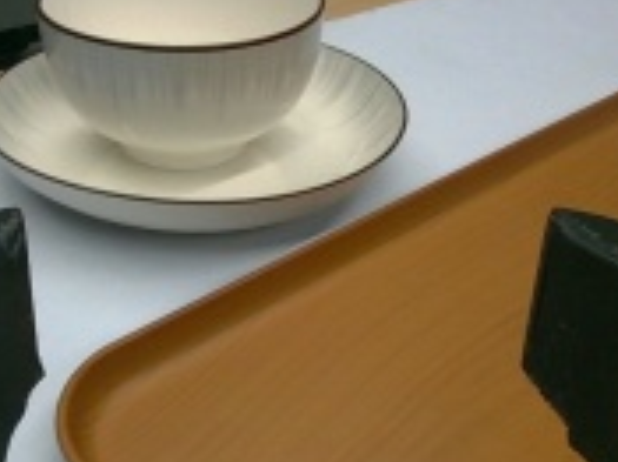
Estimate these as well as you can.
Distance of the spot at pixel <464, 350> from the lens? 24.9 centimeters.
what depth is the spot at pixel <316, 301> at 26.5 centimeters.
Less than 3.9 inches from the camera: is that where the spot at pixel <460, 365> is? Nope.
